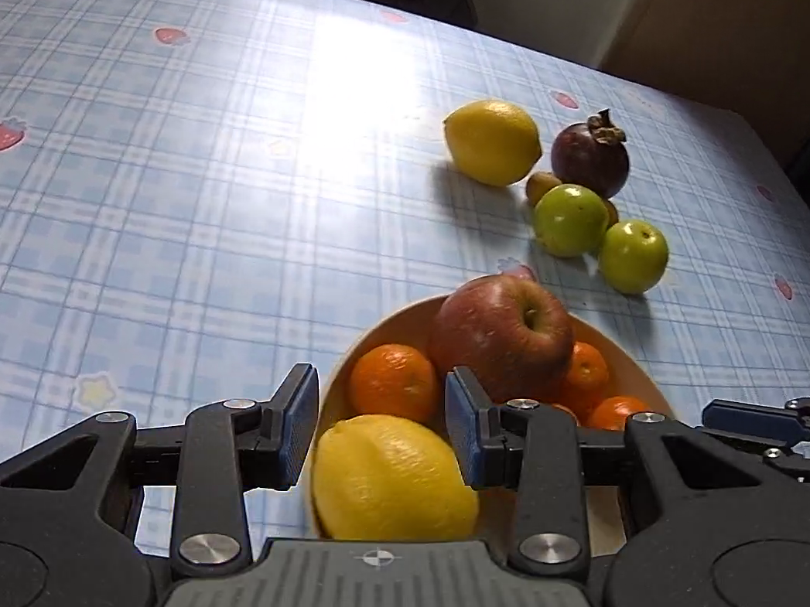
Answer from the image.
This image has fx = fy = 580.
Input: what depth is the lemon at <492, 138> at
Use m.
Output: roughly 0.350 metres
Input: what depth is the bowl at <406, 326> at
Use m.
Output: roughly 0.259 metres
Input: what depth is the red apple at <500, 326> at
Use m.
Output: roughly 0.225 metres
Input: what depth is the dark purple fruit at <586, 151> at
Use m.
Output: roughly 0.375 metres
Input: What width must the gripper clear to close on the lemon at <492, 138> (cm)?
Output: roughly 5.7 centimetres
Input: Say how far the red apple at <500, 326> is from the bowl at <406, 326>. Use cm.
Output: roughly 4.9 centimetres
